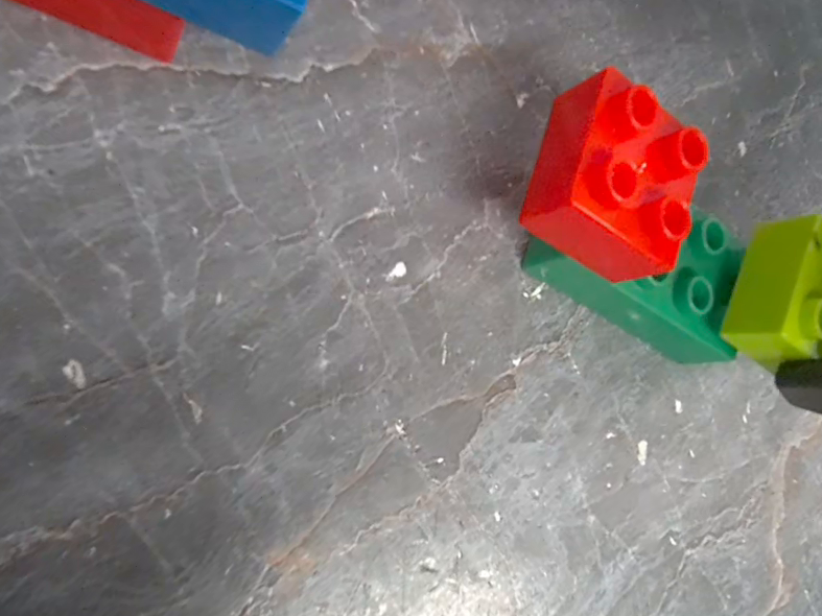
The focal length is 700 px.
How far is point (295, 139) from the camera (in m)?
0.15
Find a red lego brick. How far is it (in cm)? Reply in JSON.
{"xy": [619, 165], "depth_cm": 14.7}
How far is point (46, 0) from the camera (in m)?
0.13
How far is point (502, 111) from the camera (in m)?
0.18
